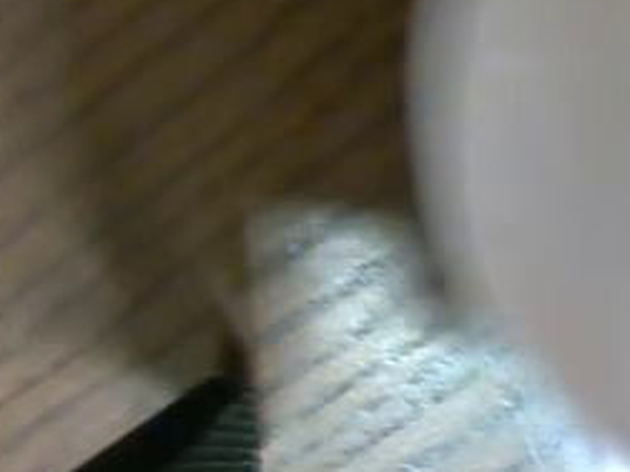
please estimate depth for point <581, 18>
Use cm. 6.8 cm.
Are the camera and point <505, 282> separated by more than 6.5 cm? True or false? True.
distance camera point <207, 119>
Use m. Somewhere near 0.084 m.
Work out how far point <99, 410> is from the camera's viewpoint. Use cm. Somewhere near 10.7 cm.
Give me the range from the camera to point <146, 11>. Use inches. It's about 3.1 in away.
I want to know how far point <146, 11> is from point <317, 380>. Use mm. About 45 mm, straight-line.
